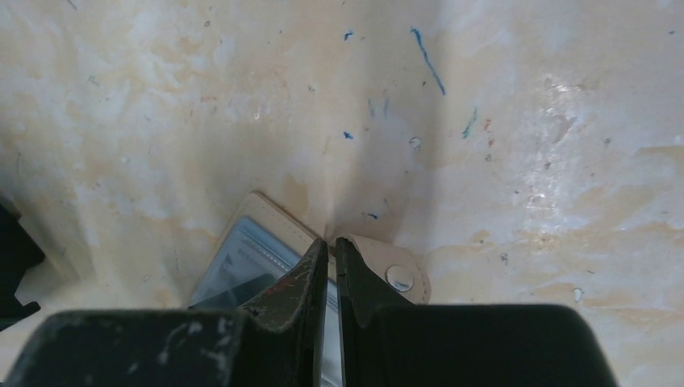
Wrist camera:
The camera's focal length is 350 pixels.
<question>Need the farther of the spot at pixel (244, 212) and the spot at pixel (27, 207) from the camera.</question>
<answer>the spot at pixel (27, 207)</answer>
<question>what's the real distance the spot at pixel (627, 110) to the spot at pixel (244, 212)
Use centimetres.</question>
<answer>roughly 14.6 centimetres</answer>
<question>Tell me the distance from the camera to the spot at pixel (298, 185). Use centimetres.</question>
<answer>roughly 14.9 centimetres</answer>
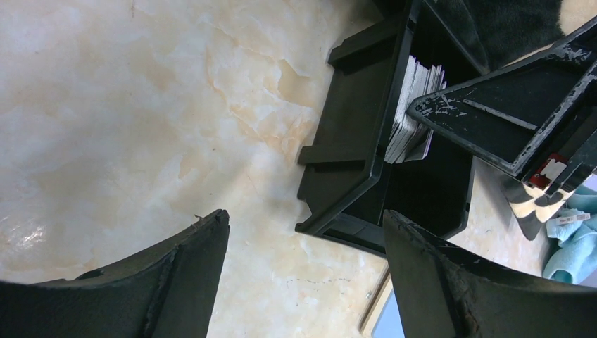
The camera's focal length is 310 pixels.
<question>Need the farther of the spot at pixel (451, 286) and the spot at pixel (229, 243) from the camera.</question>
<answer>the spot at pixel (229, 243)</answer>
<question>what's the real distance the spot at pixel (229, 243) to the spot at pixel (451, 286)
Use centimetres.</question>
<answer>roughly 8.5 centimetres</answer>
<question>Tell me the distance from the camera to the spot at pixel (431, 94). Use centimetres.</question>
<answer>roughly 19.5 centimetres</answer>
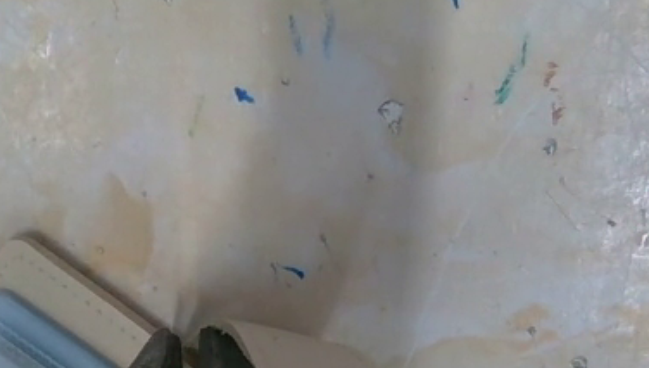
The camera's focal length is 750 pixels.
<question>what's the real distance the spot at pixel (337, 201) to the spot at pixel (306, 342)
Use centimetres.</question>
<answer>roughly 3.0 centimetres</answer>
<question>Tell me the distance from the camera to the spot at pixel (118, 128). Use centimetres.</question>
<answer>roughly 13.9 centimetres</answer>
